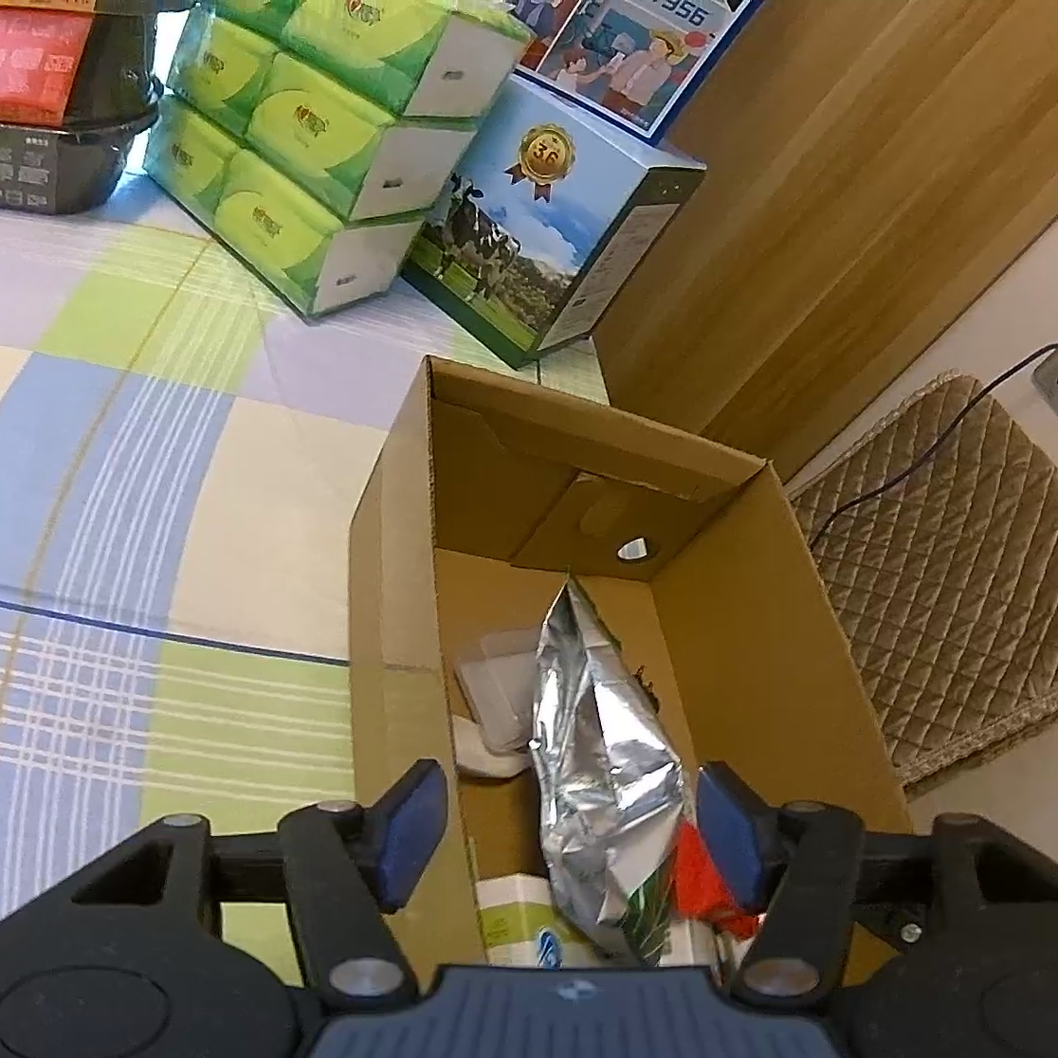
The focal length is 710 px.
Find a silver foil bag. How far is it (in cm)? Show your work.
Position in the image: (599, 759)
Edges: (538, 780), (682, 763)
Size in pixels = √((682 - 538)² + (780 - 763)²) = 145 px
Physical size ≈ 6.1 cm
Depth = focal length · physical size / size in pixels = 710 · 6.1 / 145 = 29.9 cm
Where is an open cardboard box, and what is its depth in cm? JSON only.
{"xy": [391, 608], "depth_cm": 27.2}
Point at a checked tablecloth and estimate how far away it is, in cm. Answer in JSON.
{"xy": [68, 494], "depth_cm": 29.8}
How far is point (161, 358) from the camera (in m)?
0.373
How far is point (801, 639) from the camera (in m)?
0.360
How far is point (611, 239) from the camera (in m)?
0.464
